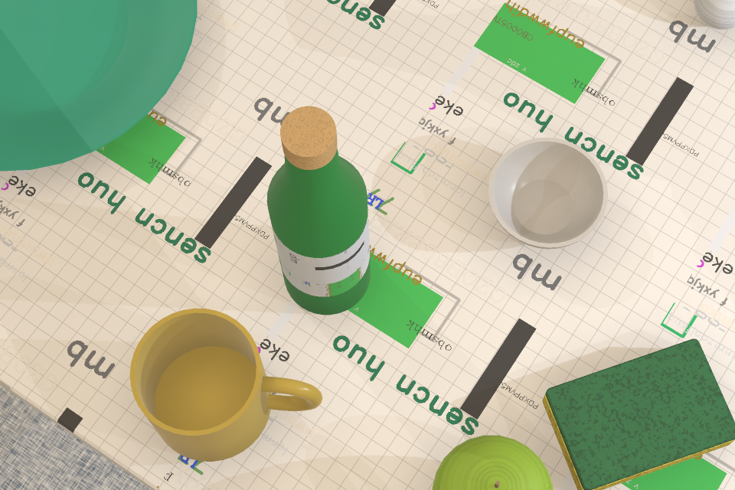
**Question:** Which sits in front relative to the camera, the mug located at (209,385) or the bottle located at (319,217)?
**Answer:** the bottle

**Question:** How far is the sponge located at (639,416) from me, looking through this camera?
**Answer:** 880 mm

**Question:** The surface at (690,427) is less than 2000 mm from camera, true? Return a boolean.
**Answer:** true

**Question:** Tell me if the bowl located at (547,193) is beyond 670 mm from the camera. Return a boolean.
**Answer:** true

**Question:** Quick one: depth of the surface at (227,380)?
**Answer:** 916 mm

